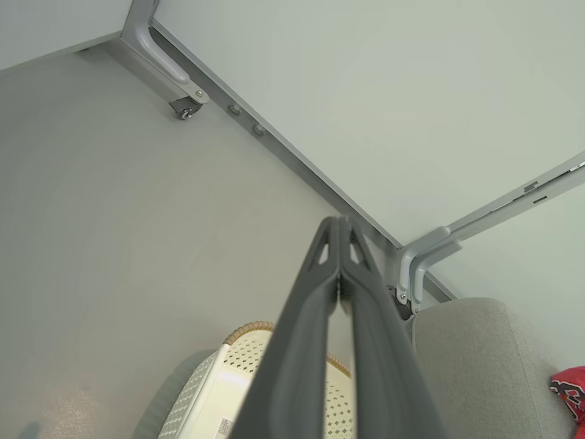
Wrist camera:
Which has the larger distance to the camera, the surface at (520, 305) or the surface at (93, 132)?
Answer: surface at (520, 305)
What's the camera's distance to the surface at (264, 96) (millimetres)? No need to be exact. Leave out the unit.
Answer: 767
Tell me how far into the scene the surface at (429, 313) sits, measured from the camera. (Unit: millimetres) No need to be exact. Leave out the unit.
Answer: 698
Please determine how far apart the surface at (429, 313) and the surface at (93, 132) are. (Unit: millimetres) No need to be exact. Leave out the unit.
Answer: 824
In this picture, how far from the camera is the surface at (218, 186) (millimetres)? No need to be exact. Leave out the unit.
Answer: 715
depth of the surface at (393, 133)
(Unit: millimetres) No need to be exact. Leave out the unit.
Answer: 722
